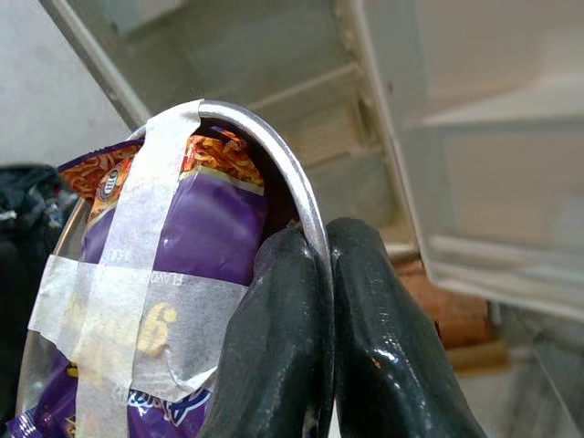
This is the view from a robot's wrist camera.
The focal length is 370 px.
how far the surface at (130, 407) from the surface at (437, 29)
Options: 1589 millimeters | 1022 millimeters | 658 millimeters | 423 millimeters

423 millimeters

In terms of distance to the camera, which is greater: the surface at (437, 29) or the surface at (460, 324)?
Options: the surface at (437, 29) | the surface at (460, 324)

the surface at (460, 324)

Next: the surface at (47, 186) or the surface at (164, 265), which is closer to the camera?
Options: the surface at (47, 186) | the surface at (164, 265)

the surface at (164, 265)

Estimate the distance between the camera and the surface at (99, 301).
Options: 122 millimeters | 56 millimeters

122 millimeters

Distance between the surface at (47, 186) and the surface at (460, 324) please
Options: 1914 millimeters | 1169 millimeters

1169 millimeters

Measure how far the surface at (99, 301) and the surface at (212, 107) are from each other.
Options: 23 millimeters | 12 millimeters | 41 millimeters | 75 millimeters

75 millimeters

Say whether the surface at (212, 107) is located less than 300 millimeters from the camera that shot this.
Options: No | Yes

Yes

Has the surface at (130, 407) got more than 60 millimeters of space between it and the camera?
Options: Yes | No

Yes

